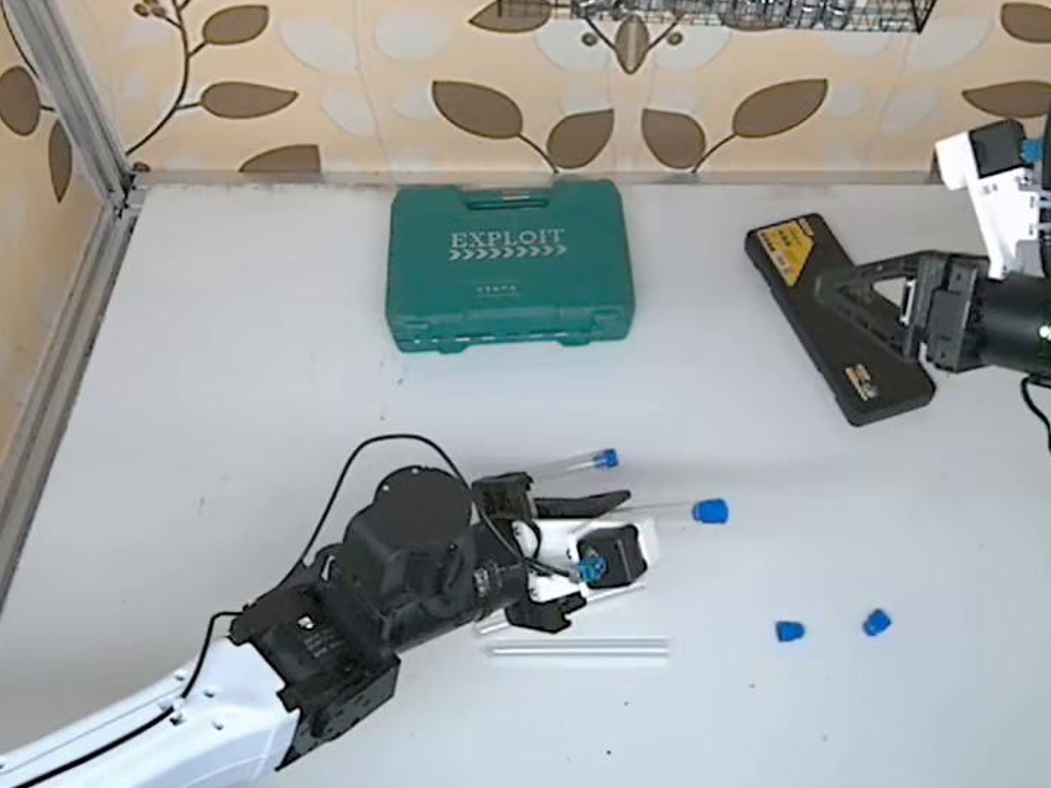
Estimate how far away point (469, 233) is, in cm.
110.7
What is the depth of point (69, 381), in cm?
108.3
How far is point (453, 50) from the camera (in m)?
1.133
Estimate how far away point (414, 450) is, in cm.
63.8
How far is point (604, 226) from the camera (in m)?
1.152
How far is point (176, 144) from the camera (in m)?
1.238
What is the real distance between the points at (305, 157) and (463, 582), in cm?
70.7
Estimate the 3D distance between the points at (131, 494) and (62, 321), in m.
0.283
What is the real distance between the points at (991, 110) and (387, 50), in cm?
66.7
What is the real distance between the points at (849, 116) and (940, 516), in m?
0.454
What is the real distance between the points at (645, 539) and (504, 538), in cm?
9.5
